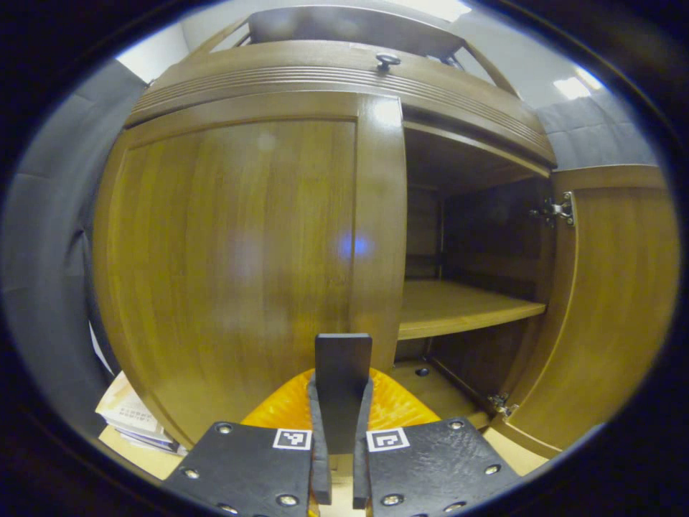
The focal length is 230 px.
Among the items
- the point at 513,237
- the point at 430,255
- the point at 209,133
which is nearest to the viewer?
the point at 209,133

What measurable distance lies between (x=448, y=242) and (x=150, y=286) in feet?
2.012

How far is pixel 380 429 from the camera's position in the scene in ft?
0.224

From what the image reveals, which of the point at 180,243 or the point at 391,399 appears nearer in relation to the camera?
the point at 391,399

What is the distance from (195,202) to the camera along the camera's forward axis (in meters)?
0.134

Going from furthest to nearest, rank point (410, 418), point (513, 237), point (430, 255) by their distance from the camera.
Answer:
point (430, 255)
point (513, 237)
point (410, 418)

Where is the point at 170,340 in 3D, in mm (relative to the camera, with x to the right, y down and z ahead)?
(-143, 76, 137)

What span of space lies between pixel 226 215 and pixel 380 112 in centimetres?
14.1

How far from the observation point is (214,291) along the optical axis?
13.9 cm

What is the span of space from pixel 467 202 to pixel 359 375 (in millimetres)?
506

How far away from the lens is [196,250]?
0.445 ft

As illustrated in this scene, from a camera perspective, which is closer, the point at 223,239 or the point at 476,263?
the point at 223,239

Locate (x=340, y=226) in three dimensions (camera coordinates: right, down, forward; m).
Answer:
(-0.002, -0.023, 0.144)

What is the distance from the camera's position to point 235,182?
136mm

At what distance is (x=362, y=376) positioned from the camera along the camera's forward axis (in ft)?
0.389

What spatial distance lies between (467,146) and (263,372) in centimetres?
33.0

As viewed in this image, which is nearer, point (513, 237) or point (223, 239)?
point (223, 239)

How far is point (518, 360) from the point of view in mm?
279

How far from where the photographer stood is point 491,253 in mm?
398

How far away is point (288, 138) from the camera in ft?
0.450

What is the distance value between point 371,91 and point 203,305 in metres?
0.254

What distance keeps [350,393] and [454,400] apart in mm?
471

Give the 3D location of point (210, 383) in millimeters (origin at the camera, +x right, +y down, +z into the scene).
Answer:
(-114, 122, 144)
